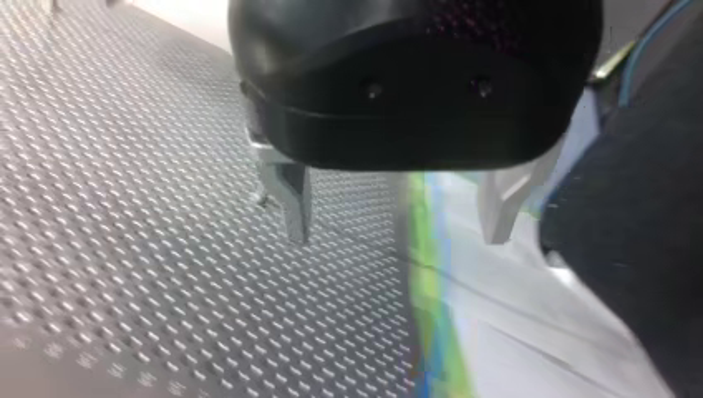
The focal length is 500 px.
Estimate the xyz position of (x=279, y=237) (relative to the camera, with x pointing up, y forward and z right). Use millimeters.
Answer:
(-25, 534, -83)

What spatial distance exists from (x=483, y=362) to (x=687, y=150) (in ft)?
1.578

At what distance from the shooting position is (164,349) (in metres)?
0.367

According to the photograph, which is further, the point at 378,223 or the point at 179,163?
the point at 378,223

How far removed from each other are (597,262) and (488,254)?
21.2 cm

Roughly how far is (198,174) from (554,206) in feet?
2.206

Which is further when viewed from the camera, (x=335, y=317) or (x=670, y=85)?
(x=670, y=85)

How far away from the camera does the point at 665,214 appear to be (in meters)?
0.749

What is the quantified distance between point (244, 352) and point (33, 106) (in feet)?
1.121

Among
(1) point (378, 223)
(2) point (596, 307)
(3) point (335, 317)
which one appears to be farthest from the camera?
(2) point (596, 307)

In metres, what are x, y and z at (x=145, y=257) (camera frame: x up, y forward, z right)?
(-0.036, 0.426, -0.179)

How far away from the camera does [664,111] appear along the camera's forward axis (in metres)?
0.795

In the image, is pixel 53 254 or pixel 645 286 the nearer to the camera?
pixel 53 254

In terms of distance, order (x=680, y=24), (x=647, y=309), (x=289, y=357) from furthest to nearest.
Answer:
1. (x=680, y=24)
2. (x=647, y=309)
3. (x=289, y=357)

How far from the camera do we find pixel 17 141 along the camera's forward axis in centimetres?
46.1

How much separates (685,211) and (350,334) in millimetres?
550

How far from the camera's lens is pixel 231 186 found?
568 mm

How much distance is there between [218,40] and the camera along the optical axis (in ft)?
2.961

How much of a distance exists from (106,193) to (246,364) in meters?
0.211

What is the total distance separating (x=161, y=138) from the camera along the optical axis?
57.6 centimetres

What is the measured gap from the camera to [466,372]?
1.665 ft

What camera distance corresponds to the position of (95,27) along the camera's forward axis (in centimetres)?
70.9

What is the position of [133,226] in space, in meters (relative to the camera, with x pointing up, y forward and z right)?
(-0.010, 0.451, -0.200)
